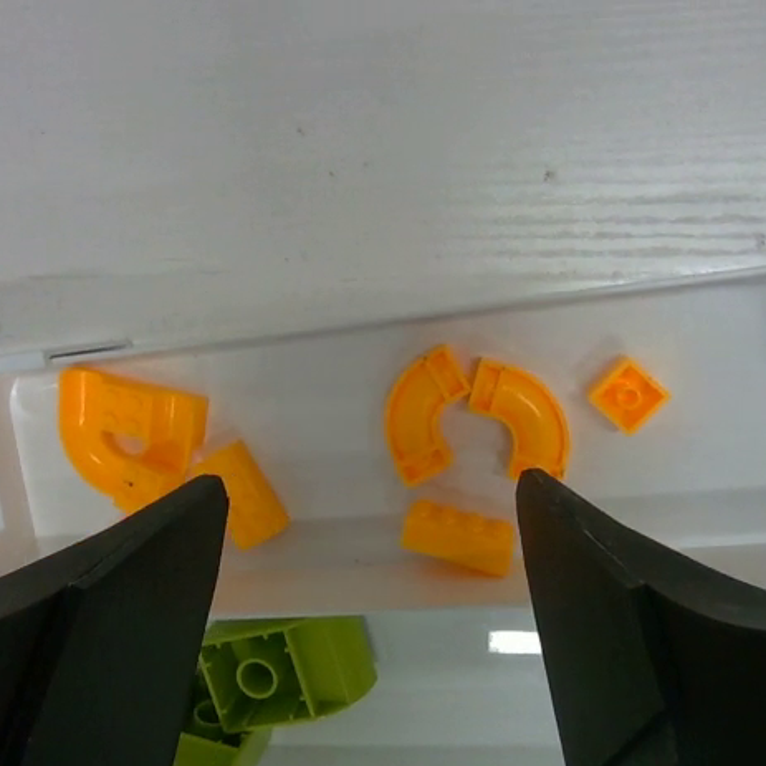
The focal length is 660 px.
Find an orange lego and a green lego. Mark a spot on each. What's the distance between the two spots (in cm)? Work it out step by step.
Orange lego: at (432, 381), depth ≈ 19.0 cm
Green lego: at (270, 670), depth ≈ 20.3 cm
Gap in the image plane ≈ 10.2 cm
Depth gap = 20.3 − 19.0 = 1.3 cm
Straight-line distance = √(gap in the image plane² + depth gap²) = √(10.2² + 1.3²) = 10.3 cm
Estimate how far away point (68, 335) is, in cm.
22.2
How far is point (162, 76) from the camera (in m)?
0.20
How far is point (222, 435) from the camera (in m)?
0.21
